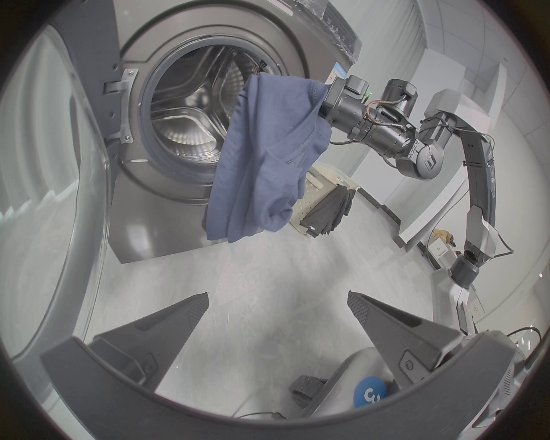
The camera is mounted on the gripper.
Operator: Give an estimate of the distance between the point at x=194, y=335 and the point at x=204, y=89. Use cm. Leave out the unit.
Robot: 77.6
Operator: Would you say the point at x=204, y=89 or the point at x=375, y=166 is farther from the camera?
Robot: point at x=375, y=166
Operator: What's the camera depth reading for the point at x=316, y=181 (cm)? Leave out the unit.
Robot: 68.8
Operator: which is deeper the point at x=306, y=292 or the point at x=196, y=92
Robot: point at x=306, y=292
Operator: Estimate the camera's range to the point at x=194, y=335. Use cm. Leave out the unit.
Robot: 32.7
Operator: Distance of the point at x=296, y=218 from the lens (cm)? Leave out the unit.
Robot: 83.7
